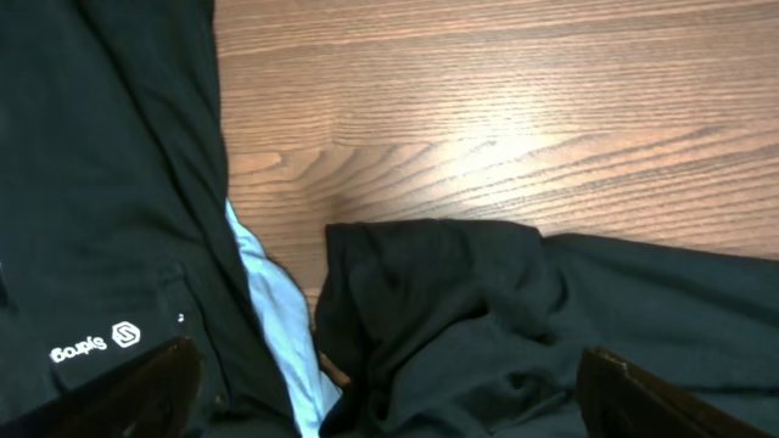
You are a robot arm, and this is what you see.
- How far should you strafe to line up with the black fabric at pixel x=466, y=308? In cm, please.
- right: 6.7cm
- How far should you strafe to line up with the garment at pixel x=280, y=303? In cm, please.
- left: 9.8cm
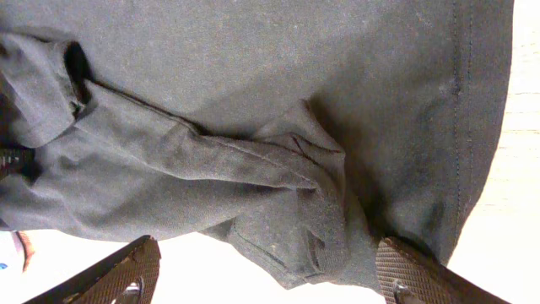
- How far should you strafe to line up with the garment at pixel x=278, y=126? In cm, please.
- right: 0.6cm
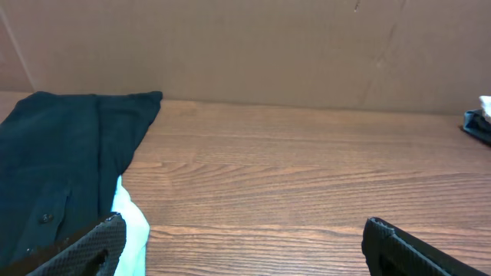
- How far should you strafe to line up with the white garment at pixel x=132, y=257? In cm, please.
- left: 11.3cm
